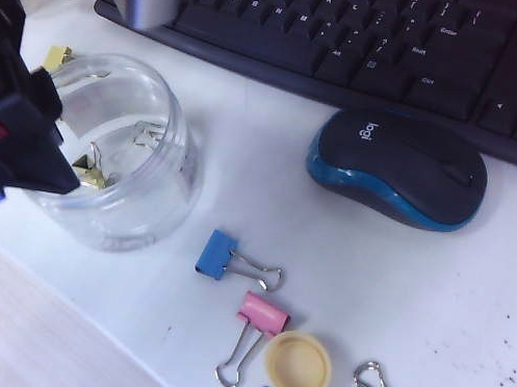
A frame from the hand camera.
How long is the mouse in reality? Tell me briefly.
close to 94 millimeters

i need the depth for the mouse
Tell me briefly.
249 millimeters or so.

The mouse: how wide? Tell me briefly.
54 millimeters, roughly.

